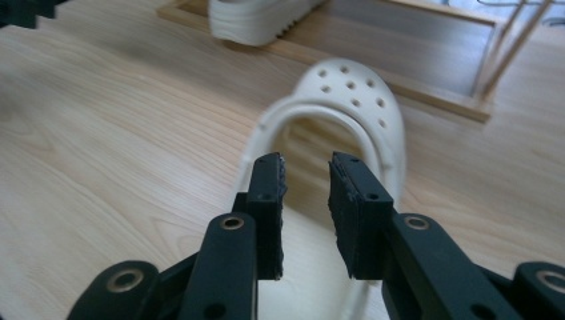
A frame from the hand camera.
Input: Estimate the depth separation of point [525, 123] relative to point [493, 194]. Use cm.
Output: Subtracting the depth of point [493, 194] from that of point [525, 123] gives 4.9 centimetres.
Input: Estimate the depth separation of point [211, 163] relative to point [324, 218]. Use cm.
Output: Subtracting the depth of point [324, 218] from that of point [211, 163] gives 3.6 centimetres.
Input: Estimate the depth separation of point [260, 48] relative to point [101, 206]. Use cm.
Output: Subtracting the depth of point [101, 206] from that of point [260, 48] gives 14.1 centimetres.
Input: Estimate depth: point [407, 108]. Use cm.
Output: The z-distance from the camera to point [407, 108] is 30.2 centimetres.
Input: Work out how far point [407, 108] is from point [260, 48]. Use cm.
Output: From point [407, 108] to point [260, 48] it is 19.9 centimetres.
